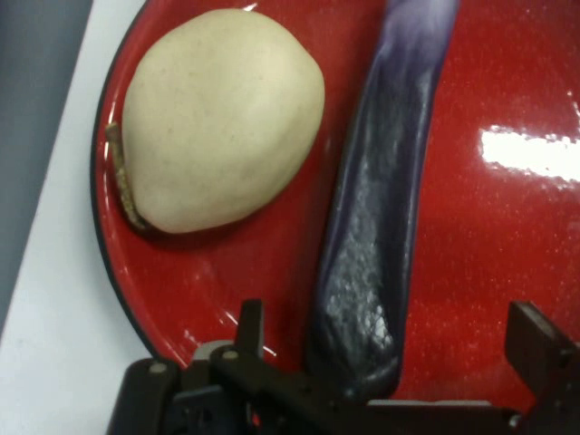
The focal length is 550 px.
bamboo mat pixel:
Bamboo mat not found
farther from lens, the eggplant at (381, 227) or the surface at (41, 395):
The surface at (41, 395)
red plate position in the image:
(508, 272)
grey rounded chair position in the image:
Not in frame
